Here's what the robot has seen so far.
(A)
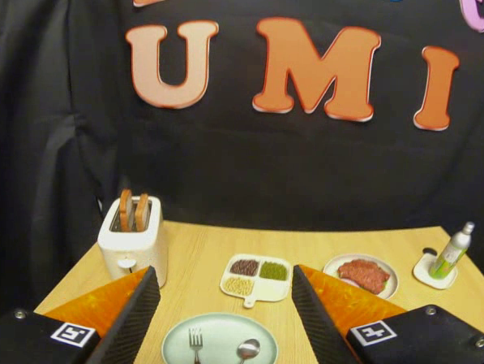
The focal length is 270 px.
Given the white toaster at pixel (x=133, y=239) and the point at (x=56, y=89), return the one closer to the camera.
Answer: The white toaster at pixel (x=133, y=239).
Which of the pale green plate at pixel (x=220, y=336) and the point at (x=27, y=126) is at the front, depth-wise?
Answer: The pale green plate at pixel (x=220, y=336).
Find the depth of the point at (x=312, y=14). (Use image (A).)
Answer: ~22.9 in.
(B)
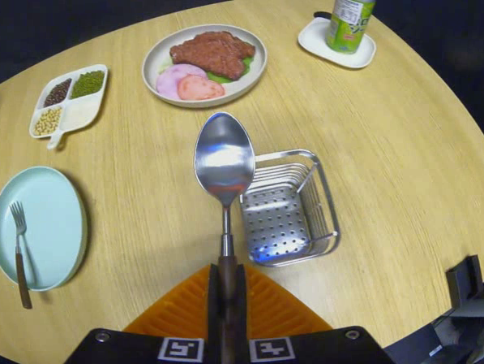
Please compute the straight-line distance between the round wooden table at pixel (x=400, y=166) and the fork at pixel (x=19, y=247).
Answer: ~22.2 in.
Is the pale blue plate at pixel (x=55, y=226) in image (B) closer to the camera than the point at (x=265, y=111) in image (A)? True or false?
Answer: True.
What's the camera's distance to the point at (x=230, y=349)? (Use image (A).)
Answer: ~16.1 in.
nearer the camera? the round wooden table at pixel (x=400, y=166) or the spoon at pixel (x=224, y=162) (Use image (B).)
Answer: The spoon.
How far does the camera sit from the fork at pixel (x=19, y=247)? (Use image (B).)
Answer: ~11.3 in.
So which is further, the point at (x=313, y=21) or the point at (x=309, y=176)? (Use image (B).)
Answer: The point at (x=313, y=21).
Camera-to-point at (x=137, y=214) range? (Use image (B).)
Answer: ~12.3 in.
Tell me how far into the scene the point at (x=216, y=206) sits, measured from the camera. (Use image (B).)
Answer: ~12.2 in.
